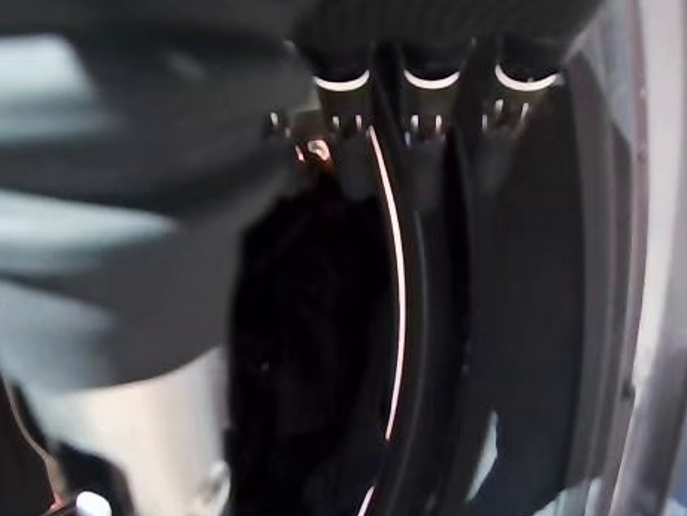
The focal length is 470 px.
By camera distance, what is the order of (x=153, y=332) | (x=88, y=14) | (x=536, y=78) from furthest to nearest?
(x=536, y=78) > (x=153, y=332) > (x=88, y=14)

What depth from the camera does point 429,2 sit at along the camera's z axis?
6.8 cm

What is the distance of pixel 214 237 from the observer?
66 mm

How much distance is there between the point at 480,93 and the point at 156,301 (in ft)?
0.299

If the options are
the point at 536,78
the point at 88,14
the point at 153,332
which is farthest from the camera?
the point at 536,78

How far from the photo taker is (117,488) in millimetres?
79

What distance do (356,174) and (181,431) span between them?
0.092 m

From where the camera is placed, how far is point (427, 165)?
0.145 metres

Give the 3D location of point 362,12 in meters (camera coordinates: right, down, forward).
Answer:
(0.003, -0.033, 0.068)

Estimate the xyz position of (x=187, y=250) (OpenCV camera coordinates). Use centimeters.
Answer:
(-2.1, -0.1, 6.4)

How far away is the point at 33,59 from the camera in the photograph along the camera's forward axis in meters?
0.049

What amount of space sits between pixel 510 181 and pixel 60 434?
4.91 inches

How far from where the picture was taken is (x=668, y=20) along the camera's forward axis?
0.425ft

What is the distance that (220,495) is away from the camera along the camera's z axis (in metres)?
0.091

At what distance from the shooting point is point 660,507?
164mm

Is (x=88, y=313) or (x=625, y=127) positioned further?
(x=625, y=127)

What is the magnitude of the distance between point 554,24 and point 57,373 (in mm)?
90

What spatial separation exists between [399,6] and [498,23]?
16 millimetres

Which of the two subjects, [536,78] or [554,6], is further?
[536,78]

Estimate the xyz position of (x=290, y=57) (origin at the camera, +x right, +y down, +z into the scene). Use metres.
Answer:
(-0.007, -0.026, 0.065)

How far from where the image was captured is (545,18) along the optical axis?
0.241 ft

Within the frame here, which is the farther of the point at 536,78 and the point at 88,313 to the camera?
the point at 536,78
